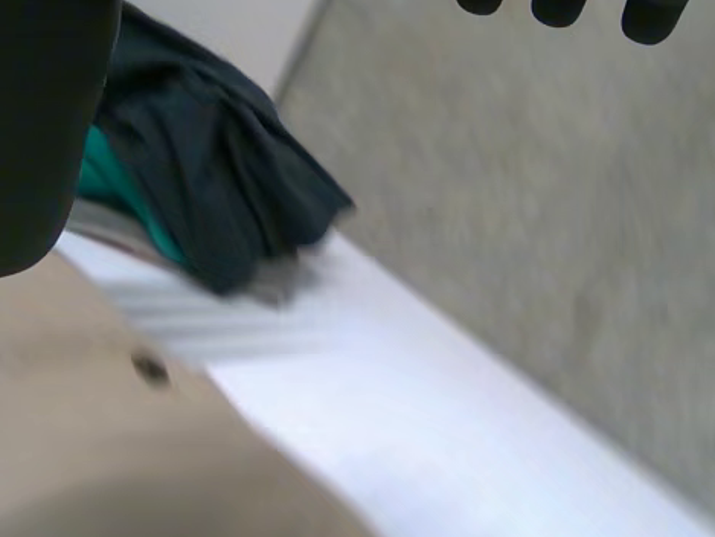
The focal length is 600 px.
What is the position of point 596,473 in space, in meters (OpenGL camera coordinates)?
(0.226, -0.193, -0.575)

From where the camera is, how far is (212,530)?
0.275 meters

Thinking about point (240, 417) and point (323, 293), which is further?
point (323, 293)

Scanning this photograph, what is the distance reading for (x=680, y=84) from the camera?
62.8cm

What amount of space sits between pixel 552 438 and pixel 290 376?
29.3 cm

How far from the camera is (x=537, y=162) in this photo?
0.723 metres

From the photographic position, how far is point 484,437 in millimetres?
523

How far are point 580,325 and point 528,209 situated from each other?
5.91 inches

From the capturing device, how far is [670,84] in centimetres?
63.5

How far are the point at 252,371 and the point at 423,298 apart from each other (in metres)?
0.411

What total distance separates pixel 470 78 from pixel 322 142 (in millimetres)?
260

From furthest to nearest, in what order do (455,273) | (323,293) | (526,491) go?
(455,273) > (323,293) > (526,491)

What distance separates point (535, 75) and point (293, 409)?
526mm

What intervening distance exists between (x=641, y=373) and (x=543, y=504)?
24.9 cm

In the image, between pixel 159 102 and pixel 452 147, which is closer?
pixel 159 102

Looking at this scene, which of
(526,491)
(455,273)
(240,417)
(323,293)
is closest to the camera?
(240,417)

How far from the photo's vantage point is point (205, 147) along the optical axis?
468 mm

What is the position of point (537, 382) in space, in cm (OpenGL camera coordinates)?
(21.3, -13.4, -71.6)

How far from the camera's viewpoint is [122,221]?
1.663 feet

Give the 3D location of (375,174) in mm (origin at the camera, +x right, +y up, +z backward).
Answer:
(27, 137, -867)

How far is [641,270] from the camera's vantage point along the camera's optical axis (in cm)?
65.0

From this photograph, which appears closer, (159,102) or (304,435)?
(304,435)

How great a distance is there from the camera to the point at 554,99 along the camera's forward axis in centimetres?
71.2
